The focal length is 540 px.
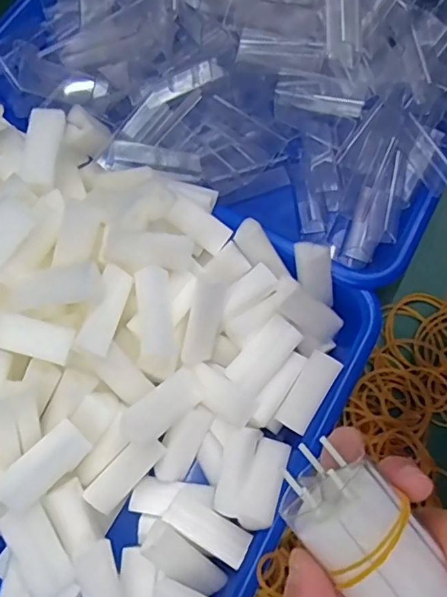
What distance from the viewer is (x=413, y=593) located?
0.186m

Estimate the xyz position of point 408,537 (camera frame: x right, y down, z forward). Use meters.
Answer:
(0.065, 0.084, 0.192)

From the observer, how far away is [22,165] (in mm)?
281

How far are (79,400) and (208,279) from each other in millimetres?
90

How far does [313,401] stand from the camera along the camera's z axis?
0.300 m

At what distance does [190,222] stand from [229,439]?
0.405 feet

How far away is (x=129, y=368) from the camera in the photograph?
11.07 inches

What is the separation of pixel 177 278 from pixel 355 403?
12.3 cm

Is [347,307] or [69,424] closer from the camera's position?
[69,424]

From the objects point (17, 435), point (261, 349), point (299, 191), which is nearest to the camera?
point (17, 435)

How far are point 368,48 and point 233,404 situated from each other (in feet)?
0.738

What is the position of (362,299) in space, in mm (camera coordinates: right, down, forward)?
(81, 1, 319)

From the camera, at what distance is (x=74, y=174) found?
31.7cm

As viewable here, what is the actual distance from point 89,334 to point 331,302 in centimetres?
14.4

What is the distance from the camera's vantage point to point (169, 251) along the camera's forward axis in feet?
0.946

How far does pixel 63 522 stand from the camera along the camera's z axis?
27.2 cm

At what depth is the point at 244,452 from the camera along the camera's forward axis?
0.976 ft

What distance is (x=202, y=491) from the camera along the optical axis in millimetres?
298

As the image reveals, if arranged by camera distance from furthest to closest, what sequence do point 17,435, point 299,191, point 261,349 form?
point 299,191
point 261,349
point 17,435

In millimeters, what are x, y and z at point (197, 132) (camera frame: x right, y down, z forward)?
(-17, -107, 349)

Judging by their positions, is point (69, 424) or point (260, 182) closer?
point (69, 424)

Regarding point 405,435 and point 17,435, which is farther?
point 405,435

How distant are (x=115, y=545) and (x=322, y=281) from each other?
0.591 ft
